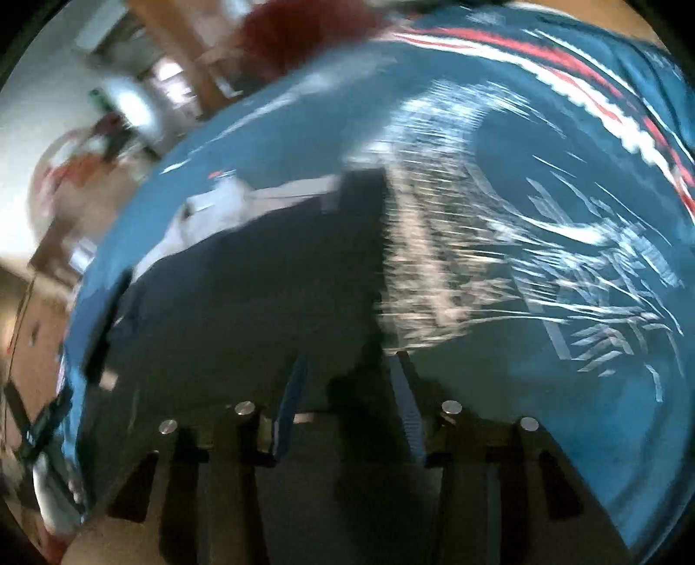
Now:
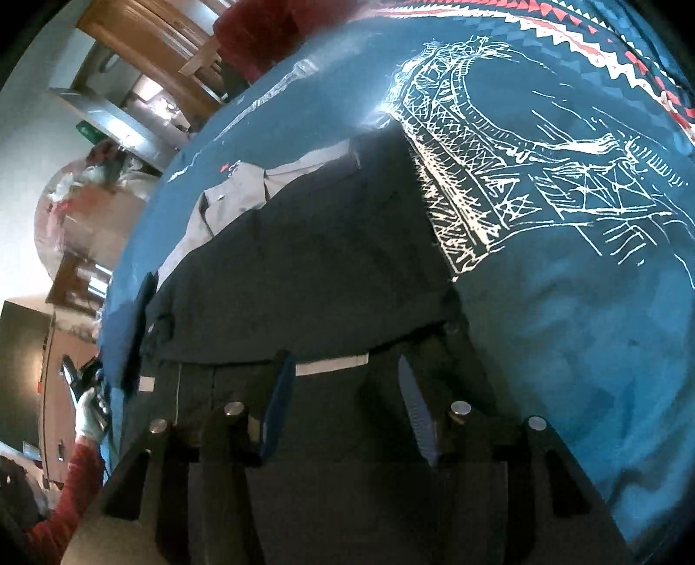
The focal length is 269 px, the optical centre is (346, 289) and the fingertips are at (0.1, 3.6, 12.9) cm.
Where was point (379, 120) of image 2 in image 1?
[366, 160]
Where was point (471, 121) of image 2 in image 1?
[460, 181]
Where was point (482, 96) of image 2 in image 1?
[479, 153]
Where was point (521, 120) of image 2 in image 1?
[514, 189]
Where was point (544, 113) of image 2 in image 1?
[541, 184]
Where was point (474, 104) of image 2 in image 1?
[467, 161]
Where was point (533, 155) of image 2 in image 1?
[518, 233]
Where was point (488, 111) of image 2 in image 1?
[481, 173]
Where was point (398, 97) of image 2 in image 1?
[391, 137]
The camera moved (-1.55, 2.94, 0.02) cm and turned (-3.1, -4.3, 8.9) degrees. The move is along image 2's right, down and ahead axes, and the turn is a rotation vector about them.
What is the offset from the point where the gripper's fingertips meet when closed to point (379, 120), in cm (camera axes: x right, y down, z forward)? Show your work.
In image 1: (366, 160)
Lens distortion: too large to triangulate
Depth by eye ≈ 23.8 cm
Right of the camera ≈ 3.5 cm
Down from the camera ≈ -17.6 cm
From the fingertips = (right, down, depth) - fingertips = (3.5, -17.6, 23.8) - (0.1, 3.6, 12.9) = (3.4, -21.2, 10.9) cm
Between the fingers? no
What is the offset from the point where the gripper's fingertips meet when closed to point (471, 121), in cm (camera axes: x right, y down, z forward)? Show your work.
In image 1: (460, 181)
Lens distortion: too large to triangulate
Depth by eye ≈ 16.6 cm
Right of the camera ≈ 10.0 cm
Down from the camera ≈ -13.4 cm
From the fingertips = (right, down, depth) - fingertips = (10.0, -13.4, 16.6) - (0.1, 3.6, 12.9) = (9.9, -17.0, 3.7) cm
Between the fingers? no
